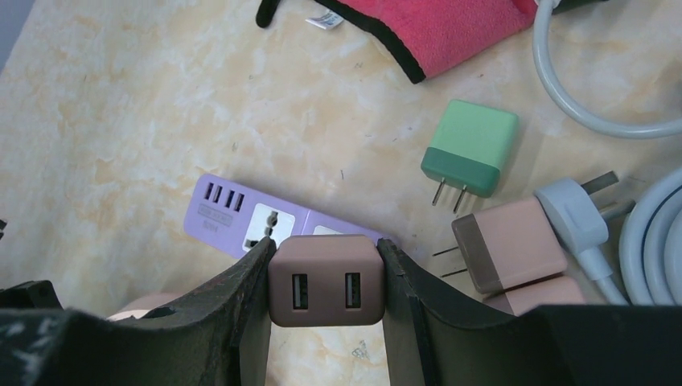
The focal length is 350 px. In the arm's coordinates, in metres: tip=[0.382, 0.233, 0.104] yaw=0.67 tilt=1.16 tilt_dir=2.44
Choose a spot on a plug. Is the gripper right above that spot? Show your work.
Plug: at (467, 152)
Spot straight below the gripper: (332, 243)
Error right in the image ≈ 0.056 m
Error up in the image ≈ 0.053 m
Image right, in the arm's axes = (cos(yaw), sin(yaw)) = (cos(0.67), sin(0.67)) = (0.784, 0.621)
Image up, in the arm's axes = (-sin(yaw), cos(yaw)) = (-0.621, 0.784)
Move = error right × image right + error up × image up = 0.056 × (0.784, 0.621) + 0.053 × (-0.621, 0.784) = (0.011, 0.076) m
New position = tip + move = (0.382, 0.233) + (0.011, 0.076) = (0.393, 0.309) m
Length of the move = √(0.011² + 0.076²) = 0.077 m
Lined up (within 0.02 m)? 0.077 ≥ 0.02, so no
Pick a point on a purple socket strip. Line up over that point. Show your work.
Purple socket strip: at (235, 215)
Spot straight below the gripper: (332, 243)
Error right in the image ≈ -0.100 m
Error up in the image ≈ 0.030 m
Image right, in the arm's axes = (cos(yaw), sin(yaw)) = (cos(0.67), sin(0.67)) = (0.784, 0.621)
Image up, in the arm's axes = (-sin(yaw), cos(yaw)) = (-0.621, 0.784)
Move = error right × image right + error up × image up = -0.100 × (0.784, 0.621) + 0.030 × (-0.621, 0.784) = (-0.097, -0.039) m
New position = tip + move = (0.382, 0.233) + (-0.097, -0.039) = (0.285, 0.194) m
Length of the move = √((-0.097)² + (-0.039)²) = 0.105 m
Lined up already (within 0.02 m)? 0.105 ≥ 0.02, so no
